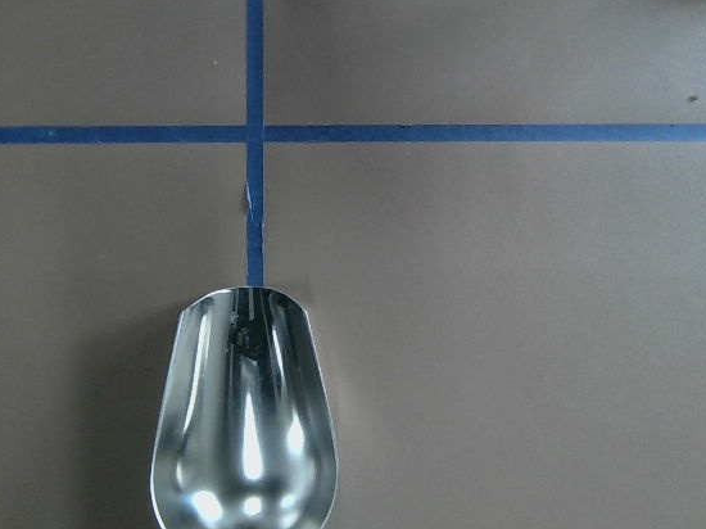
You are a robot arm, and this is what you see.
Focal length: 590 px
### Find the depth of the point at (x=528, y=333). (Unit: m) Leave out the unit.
0.353

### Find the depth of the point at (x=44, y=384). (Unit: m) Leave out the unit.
0.344

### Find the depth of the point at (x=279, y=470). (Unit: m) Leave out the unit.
0.325

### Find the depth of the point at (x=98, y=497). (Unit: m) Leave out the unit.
0.346

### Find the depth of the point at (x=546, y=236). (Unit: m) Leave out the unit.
0.352

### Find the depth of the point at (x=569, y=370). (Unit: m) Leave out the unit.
0.354

